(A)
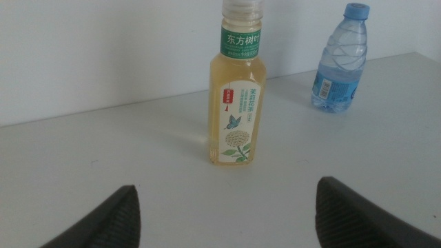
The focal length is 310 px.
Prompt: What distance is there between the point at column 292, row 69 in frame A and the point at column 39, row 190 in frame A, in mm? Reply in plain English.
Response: approx 462 millimeters

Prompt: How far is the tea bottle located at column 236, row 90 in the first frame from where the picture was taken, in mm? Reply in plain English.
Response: I'd say 317 millimeters.

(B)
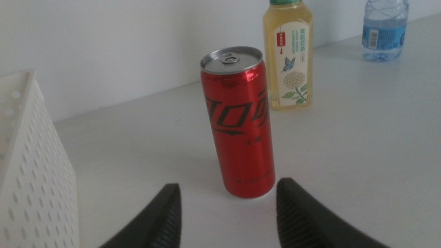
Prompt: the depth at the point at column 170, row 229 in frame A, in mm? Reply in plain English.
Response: 317 millimeters or so.

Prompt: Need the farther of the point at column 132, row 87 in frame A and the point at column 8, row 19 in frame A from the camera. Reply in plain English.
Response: My answer is the point at column 132, row 87 in frame A.

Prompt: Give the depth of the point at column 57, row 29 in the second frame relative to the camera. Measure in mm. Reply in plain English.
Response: Close to 481 millimeters.

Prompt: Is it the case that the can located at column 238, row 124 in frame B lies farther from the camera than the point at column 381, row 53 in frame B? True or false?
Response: false

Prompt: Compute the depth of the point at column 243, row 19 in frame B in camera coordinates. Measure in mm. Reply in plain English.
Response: The camera is 563 millimeters from the point at column 243, row 19 in frame B.

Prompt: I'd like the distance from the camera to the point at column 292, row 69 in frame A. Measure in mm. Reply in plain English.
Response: That's 605 millimeters.

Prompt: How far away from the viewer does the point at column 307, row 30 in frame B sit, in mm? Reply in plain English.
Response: About 382 millimeters from the camera.

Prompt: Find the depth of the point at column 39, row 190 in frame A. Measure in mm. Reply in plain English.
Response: Somewhere near 351 millimeters.

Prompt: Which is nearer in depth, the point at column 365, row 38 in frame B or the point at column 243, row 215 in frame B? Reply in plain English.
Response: The closer one is the point at column 243, row 215 in frame B.

